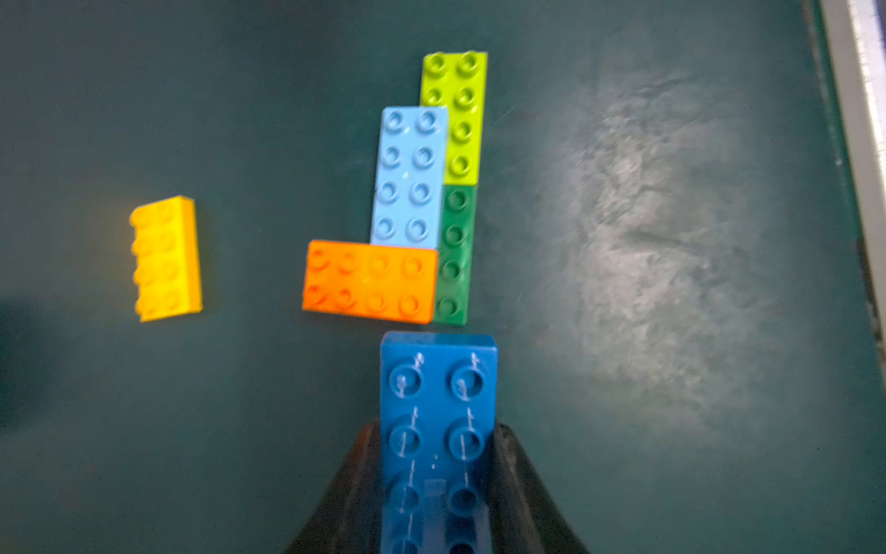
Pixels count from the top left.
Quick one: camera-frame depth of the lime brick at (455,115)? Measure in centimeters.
Roughly 15.4 cm.
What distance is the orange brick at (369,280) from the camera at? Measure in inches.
Roughly 5.7 in.
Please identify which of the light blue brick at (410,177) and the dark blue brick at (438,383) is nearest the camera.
The dark blue brick.
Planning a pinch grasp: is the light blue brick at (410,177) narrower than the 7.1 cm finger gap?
Yes.
